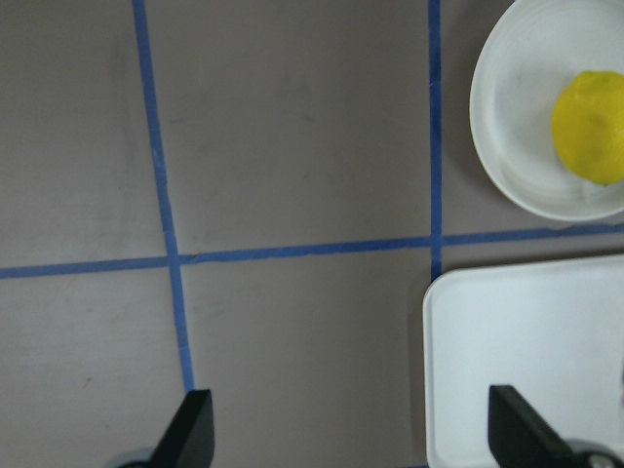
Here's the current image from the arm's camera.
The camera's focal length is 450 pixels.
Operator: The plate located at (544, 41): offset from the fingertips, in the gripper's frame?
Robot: Right: 18 cm / up: 19 cm / forward: 24 cm.
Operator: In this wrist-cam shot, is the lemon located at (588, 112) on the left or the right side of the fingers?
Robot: Right.
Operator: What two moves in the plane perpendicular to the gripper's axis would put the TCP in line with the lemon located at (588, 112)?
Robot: Right: 19 cm / up: 13 cm.
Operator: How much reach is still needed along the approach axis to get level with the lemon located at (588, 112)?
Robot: 19 cm.
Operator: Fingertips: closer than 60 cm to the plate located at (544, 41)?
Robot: Yep.
